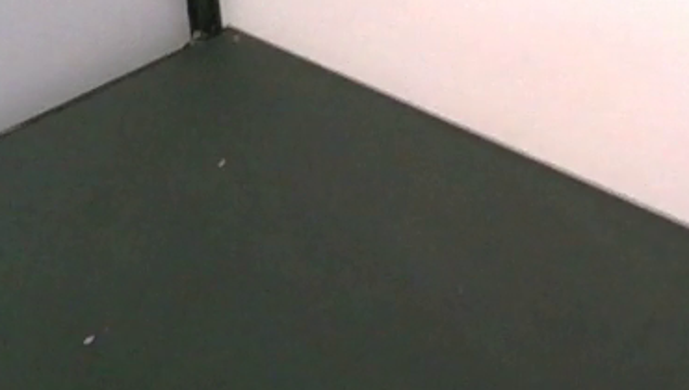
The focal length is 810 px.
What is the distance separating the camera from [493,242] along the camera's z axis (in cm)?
68.5

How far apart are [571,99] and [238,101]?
0.35 m

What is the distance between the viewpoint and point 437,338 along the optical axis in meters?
0.60

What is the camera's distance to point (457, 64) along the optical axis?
793 millimetres

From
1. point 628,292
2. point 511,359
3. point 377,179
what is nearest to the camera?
point 511,359

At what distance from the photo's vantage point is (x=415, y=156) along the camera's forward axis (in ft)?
2.58

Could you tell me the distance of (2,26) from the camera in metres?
0.83

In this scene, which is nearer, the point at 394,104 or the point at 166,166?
the point at 166,166

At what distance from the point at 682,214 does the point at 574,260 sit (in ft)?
0.41

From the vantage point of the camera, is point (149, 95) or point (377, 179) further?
point (149, 95)

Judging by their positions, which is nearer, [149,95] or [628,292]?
[628,292]

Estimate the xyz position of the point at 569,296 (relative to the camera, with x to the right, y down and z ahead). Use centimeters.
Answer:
(18.2, 8.2, 63.1)

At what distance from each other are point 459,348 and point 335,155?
0.26 meters

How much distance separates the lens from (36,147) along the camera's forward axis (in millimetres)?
797

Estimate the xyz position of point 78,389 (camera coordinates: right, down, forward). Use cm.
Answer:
(-17.8, 13.3, 57.3)

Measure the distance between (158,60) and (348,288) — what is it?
1.387 ft

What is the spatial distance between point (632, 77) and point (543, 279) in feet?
0.63

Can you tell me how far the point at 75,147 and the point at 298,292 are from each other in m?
0.29

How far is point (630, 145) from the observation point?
0.70 m

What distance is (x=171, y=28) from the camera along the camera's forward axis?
3.265 ft

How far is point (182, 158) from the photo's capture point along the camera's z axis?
782mm

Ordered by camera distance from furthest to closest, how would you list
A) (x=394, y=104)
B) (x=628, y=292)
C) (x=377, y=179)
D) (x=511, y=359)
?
1. (x=394, y=104)
2. (x=377, y=179)
3. (x=628, y=292)
4. (x=511, y=359)

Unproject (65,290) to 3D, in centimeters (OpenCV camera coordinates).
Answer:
(-21.0, 7.4, 64.7)
